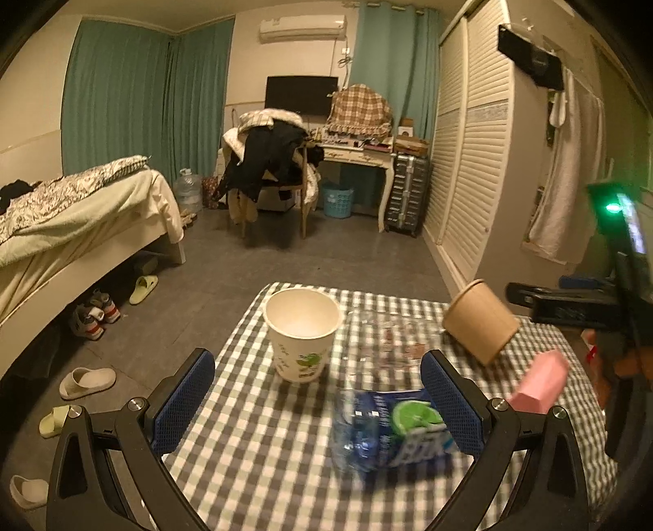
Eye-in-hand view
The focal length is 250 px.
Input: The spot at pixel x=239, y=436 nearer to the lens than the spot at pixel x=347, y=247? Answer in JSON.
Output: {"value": true}
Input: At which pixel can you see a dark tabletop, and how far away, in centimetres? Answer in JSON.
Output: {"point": null, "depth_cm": null}
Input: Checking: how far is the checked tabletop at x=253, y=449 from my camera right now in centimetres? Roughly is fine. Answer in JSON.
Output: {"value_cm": 18}
